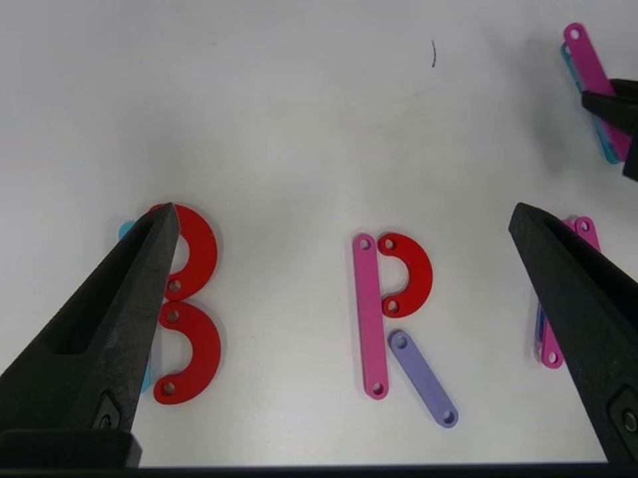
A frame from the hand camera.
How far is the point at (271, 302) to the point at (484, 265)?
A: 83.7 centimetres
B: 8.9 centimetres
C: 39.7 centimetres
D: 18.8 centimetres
D
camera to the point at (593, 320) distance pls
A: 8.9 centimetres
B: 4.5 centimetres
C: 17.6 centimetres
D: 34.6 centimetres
A
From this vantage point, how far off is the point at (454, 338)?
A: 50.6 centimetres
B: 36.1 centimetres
B
